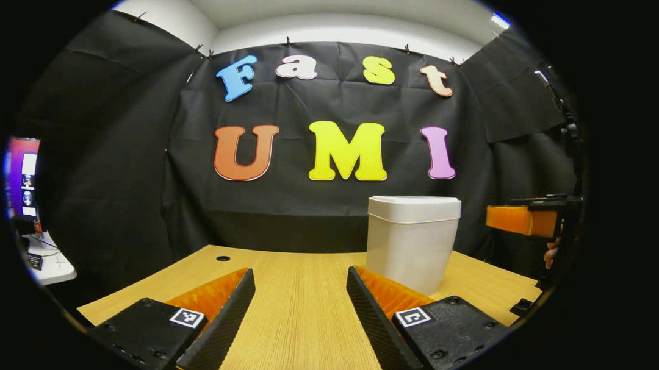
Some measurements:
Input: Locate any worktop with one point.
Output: (295, 319)
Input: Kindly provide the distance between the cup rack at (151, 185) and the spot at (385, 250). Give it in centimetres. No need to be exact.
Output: I can't tell, because I don't see any cup rack.
